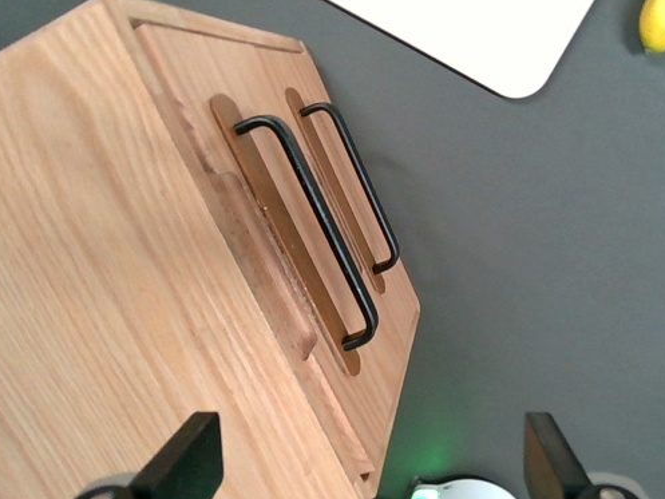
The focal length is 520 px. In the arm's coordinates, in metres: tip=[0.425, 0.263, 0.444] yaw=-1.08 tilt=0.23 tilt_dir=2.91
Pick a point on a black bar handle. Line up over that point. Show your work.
Black bar handle: pixel (273, 123)
Spot straight below the gripper: (453, 173)
Gap right in the picture ≈ -0.095 m
Gap up in the picture ≈ 0.076 m
Picture right, in the arm's axes = (cos(yaw), sin(yaw)) = (cos(-1.08), sin(-1.08)) = (0.471, -0.882)
Picture up, in the arm's axes = (-sin(yaw), cos(yaw)) = (0.882, 0.471)
Move = gap right · picture right + gap up · picture up = -0.095 · (0.471, -0.882) + 0.076 · (0.882, 0.471) = (0.022, 0.120) m
New position = tip + move = (0.425, 0.263) + (0.022, 0.120) = (0.447, 0.383) m
Distance to move = √(0.022² + 0.120²) = 0.122 m
Lined up before moving (within 0.02 m)? 0.122 ≥ 0.02, so no
